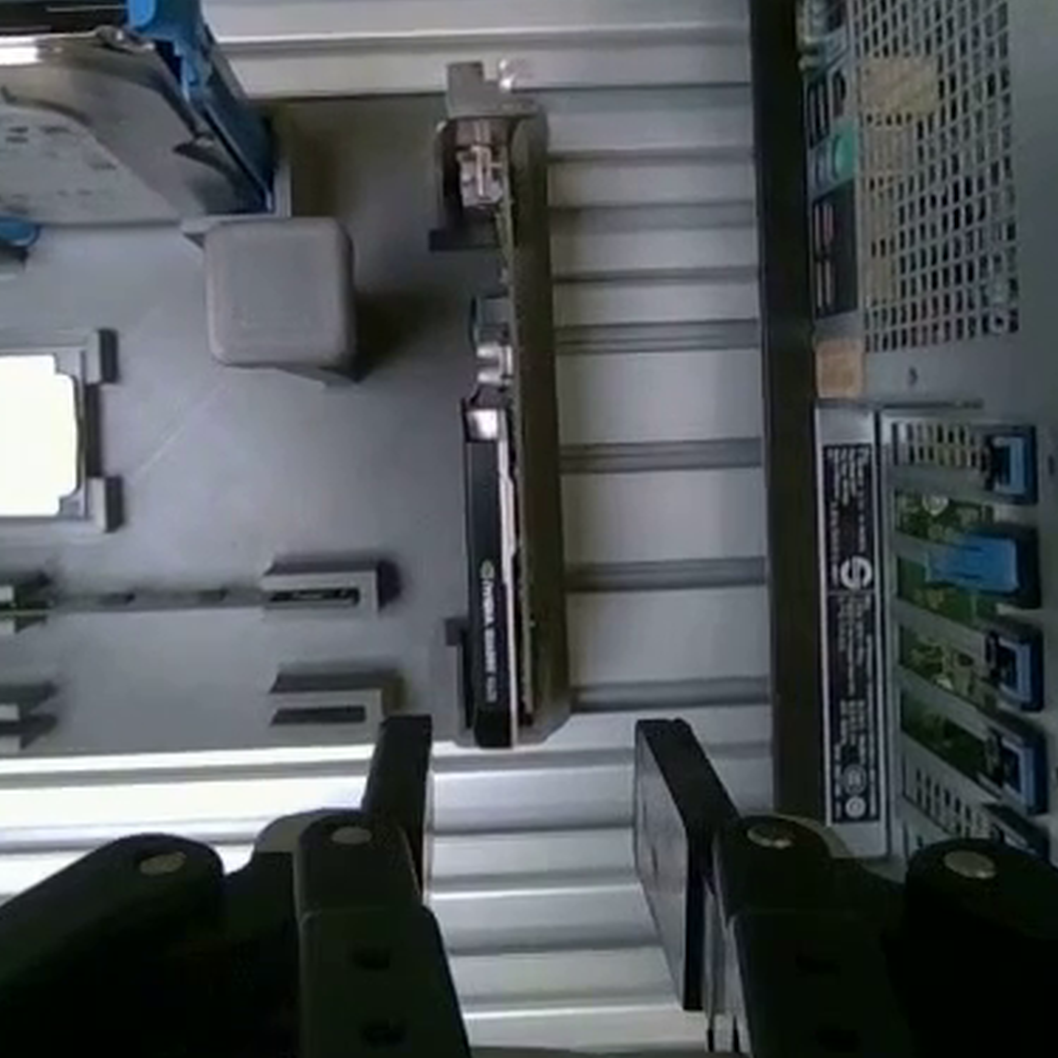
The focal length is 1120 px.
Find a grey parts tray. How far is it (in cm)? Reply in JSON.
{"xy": [241, 579], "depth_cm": 35.8}
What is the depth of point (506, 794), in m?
0.366
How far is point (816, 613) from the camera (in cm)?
34.9
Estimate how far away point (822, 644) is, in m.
0.349
